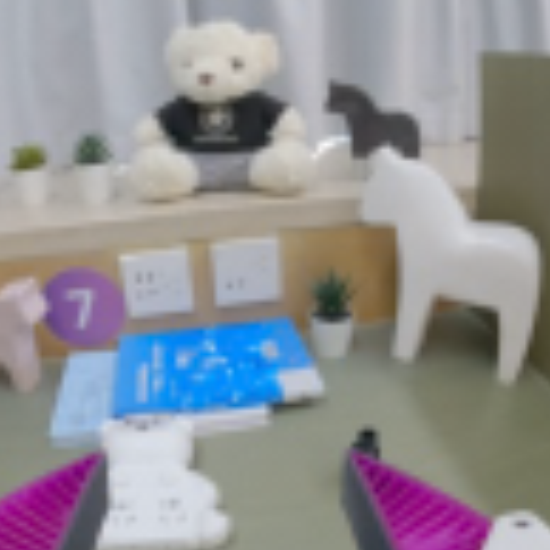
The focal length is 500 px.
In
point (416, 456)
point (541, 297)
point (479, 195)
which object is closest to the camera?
point (416, 456)

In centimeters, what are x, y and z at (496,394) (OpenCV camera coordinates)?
(27.2, 14.3, 54.8)

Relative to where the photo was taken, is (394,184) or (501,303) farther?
(394,184)

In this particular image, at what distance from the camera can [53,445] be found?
482 millimetres

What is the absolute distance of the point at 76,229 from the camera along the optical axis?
58.3 cm

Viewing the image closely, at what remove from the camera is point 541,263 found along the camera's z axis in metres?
0.547

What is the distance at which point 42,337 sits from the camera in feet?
2.058

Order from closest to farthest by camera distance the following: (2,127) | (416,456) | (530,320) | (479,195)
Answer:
1. (416,456)
2. (530,320)
3. (479,195)
4. (2,127)

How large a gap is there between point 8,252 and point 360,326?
0.499m

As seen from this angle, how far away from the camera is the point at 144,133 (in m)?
0.648

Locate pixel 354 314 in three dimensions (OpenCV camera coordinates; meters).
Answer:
(0.115, 0.057, 0.710)

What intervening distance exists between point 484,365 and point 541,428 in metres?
0.136

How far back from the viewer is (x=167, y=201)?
2.108ft

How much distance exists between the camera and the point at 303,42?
2.913 feet

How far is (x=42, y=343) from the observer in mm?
630

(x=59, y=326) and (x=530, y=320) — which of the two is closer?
(x=530, y=320)

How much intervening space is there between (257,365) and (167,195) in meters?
0.249

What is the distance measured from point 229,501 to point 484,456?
0.859ft

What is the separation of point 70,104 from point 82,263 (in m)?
0.540

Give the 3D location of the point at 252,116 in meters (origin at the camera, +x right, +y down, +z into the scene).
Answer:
(-0.027, -0.215, 0.650)

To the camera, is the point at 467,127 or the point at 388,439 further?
the point at 467,127

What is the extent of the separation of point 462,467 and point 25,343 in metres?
0.525

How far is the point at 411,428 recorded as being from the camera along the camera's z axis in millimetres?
510
